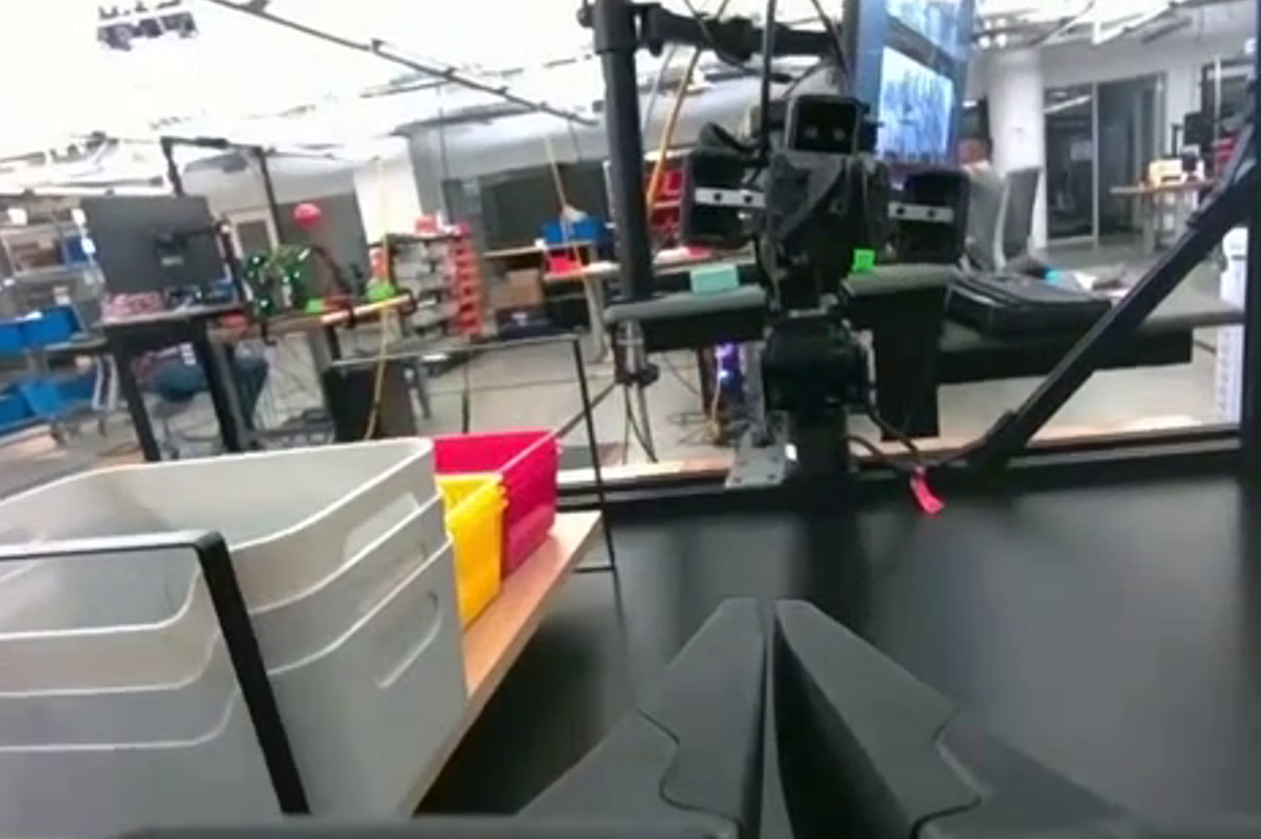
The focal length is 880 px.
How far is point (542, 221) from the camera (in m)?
4.484
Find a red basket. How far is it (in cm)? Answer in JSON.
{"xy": [525, 462], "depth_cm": 58.3}
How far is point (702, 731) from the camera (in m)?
0.070
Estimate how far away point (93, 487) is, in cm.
42.7
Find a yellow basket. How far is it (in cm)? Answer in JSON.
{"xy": [471, 490], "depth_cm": 52.5}
